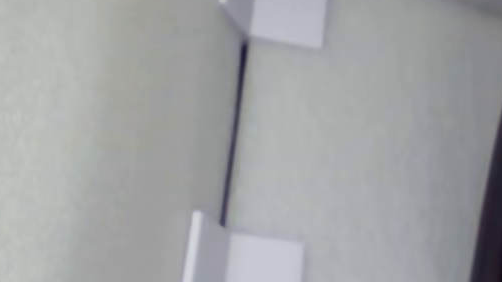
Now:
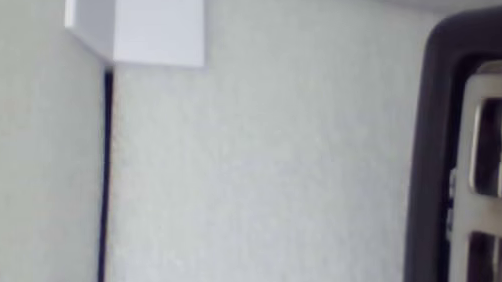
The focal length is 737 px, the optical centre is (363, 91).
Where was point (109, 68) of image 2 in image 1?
[245, 41]
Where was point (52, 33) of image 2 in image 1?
[208, 7]
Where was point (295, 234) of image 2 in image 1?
[383, 201]
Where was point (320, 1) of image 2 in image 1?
[426, 2]
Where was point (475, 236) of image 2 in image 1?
out of view
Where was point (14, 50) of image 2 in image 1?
[181, 17]
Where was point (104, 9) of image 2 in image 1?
out of view
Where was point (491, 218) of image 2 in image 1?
out of view
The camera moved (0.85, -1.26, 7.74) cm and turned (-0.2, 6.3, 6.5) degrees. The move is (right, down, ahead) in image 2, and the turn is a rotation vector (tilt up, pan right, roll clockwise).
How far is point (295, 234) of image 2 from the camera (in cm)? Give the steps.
Match in image 1: (383, 201)
Lens distortion: small
With the camera's turn undone = (383, 201) rotated by (0.2, -6.3, -6.5) degrees = (314, 200)
Parallax in y = 200 - 234 = -34 px
Pixels from centre = 200 - 91 = 109 px
Depth = (focal length * move down - pixels from centre * move ahead) / parallax = (737 * (-1.26) - 109 * 7.74) / (-34) = (-928.62 - 843.66) / (-34) = -1772.28 / (-34) = 52.1 cm
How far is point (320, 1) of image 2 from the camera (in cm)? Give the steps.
Match in image 1: (426, 2)
Lens distortion: small
With the camera's turn undone = (426, 2) rotated by (0.2, -6.3, -6.5) degrees = (334, -2)
Parallax in x = 334 - 320 = 14 px
Pixels from centre = 334 - 363 = -29 px
Depth = (focal length * move right - pixels from centre * move ahead) / parallax = (737 * 0.85 - (-29) * 7.74) / 14 = (626.45 - (-224.46)) / 14 = 850.91 / 14 = 60.8 cm
